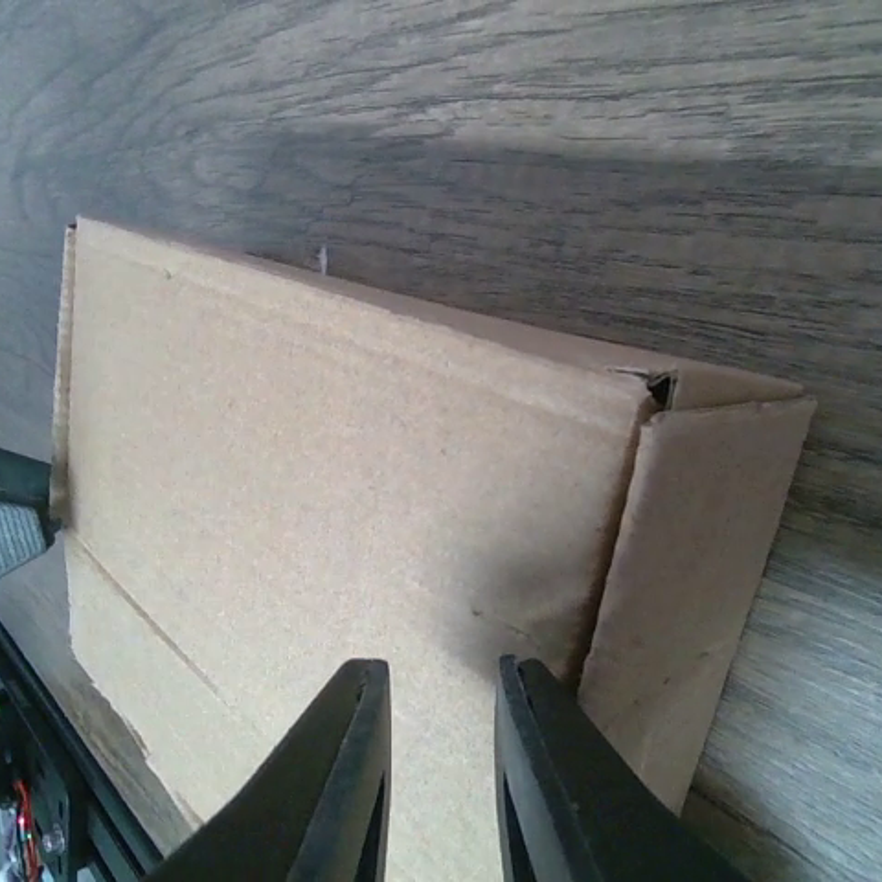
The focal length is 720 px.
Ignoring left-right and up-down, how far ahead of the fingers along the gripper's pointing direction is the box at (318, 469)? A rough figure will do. About 4 cm along the axis.
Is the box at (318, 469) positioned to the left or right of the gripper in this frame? Left, judging by the image.
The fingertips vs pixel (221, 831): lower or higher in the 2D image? In the 2D image, the fingertips appear higher than pixel (221, 831).
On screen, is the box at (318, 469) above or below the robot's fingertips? In the shot, the box at (318, 469) is above the robot's fingertips.
